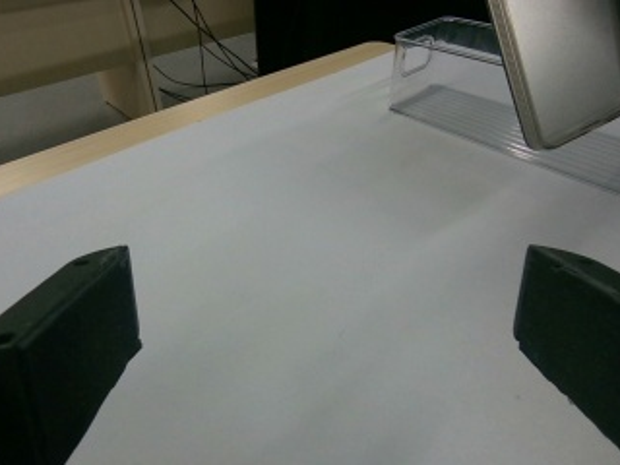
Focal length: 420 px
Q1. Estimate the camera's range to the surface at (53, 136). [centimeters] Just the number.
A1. 179.6

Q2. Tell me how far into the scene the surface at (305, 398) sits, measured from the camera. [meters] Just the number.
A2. 0.203

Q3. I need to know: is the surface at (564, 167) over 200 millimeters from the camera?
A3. Yes.

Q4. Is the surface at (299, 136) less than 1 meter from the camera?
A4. Yes.

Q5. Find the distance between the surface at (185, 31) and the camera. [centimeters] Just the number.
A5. 158.8

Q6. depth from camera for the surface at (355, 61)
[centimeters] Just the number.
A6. 60.7

